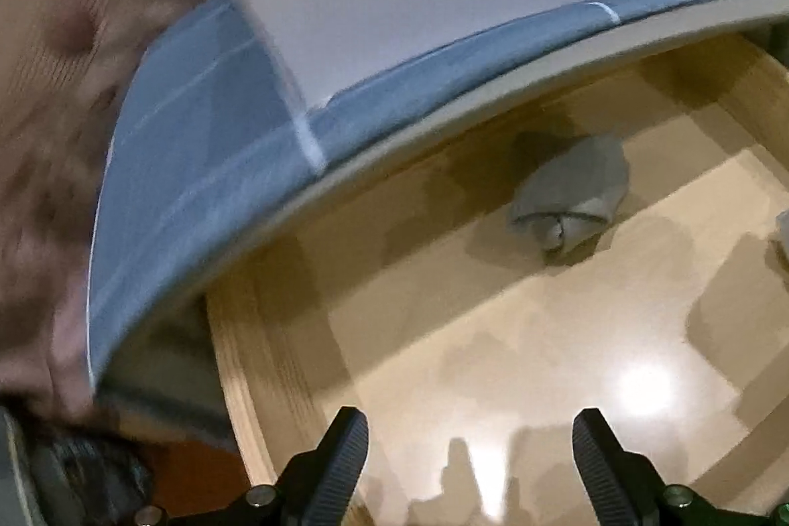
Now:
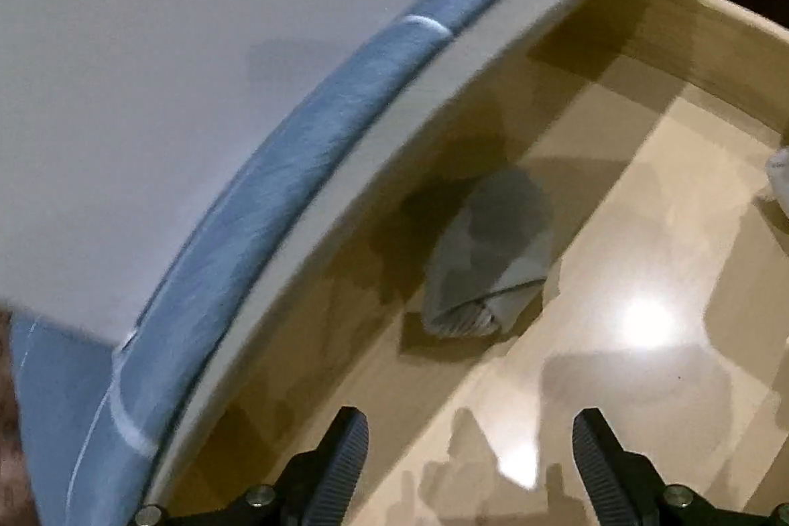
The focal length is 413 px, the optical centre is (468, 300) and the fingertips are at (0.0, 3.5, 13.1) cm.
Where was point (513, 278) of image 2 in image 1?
[588, 209]
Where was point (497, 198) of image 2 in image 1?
[596, 150]
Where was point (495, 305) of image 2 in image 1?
[567, 224]
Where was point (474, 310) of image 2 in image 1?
[550, 221]
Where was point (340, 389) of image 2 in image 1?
[410, 260]
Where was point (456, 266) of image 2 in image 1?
[548, 186]
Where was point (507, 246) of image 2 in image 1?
[592, 184]
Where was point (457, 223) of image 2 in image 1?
[558, 159]
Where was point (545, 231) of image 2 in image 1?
[621, 186]
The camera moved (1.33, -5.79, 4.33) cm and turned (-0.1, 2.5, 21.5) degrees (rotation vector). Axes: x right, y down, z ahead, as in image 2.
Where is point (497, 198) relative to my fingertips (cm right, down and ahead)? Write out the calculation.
Same point in image 1: (596, 150)
Lens distortion: too large to triangulate
Depth by eye ~ 17.8 cm
Right of the camera = (x - centre x) * depth / focal length = (497 - 468) * 17.8 / 413 = 1.2 cm
Down from the camera = (y - centre y) * depth / focal length = (198 - 300) * 17.8 / 413 = -4.4 cm
Offset = (right, down, depth) - fingertips = (1.2, -4.4, 17.8) - (0.0, 3.5, 13.1) = (1.2, -7.9, 4.7) cm
Between the fingers? no
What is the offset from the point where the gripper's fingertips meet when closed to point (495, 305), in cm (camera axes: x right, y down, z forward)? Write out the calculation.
Same point in image 1: (567, 224)
Lens distortion: small
Corrected for the turn = (567, 224) rotated by (0.1, -2.5, -21.5) degrees = (514, 196)
Shift in y = 196 - 305 = -109 px
Pixels from centre = 196 - 300 = -104 px
Depth = (focal length * move down - pixels from centre * move ahead) / shift = (413 * (-5.79) - (-104) * 4.33) / (-109) = (-2391.27 - (-450.32)) / (-109) = -1940.95 / (-109) = 17.8 cm
Right of the camera = (x - centre x) * depth / focal length = (495 - 468) * 17.8 / 413 = 1.2 cm
Down from the camera = (y - centre y) * depth / focal length = (305 - 300) * 17.8 / 413 = 0.2 cm
Offset = (right, down, depth) - fingertips = (1.2, 0.2, 17.8) - (0.0, 3.5, 13.1) = (1.2, -3.3, 4.7) cm
Between the fingers? no
